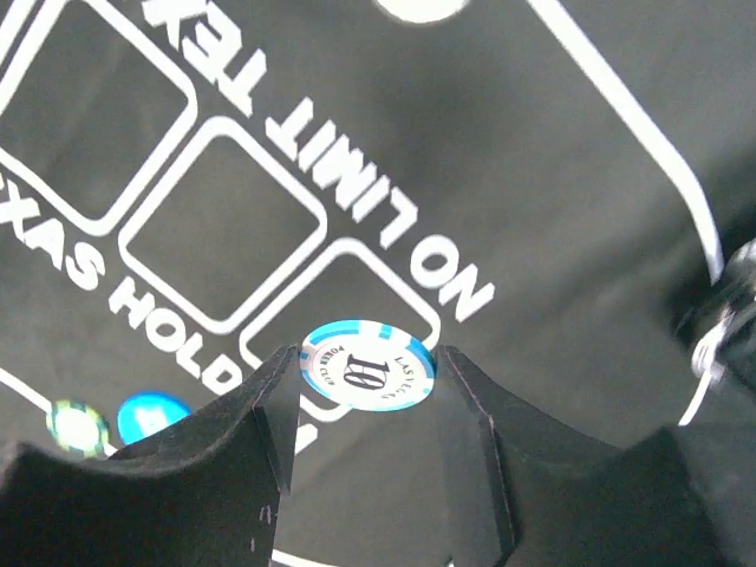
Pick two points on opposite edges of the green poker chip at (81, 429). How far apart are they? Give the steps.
Physical size ≈ 4.0 cm
Opposite edges: (46, 414), (107, 440)
Size in the image = √((107 - 46)² + (440 - 414)²) = 66 px
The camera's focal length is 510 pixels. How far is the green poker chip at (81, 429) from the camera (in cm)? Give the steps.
Depth = focal length × physical size / size in the image = 510 × 4.0 / 66 = 30.9 cm
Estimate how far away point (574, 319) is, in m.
0.25
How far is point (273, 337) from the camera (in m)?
0.27
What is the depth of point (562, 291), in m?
0.25
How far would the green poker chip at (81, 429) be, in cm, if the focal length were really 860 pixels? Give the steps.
Depth = focal length × physical size / size in the image = 860 × 4.0 / 66 = 52.1 cm
